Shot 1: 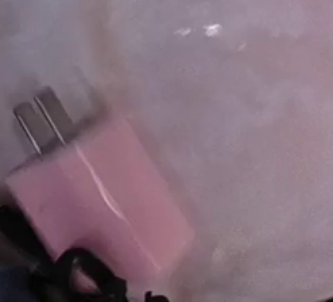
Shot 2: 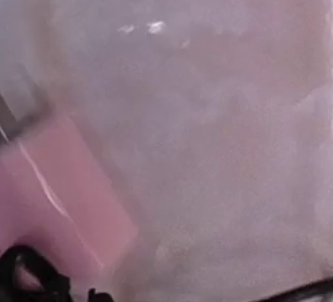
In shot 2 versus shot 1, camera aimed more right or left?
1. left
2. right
2.
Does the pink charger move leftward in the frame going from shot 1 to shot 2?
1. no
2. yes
2.
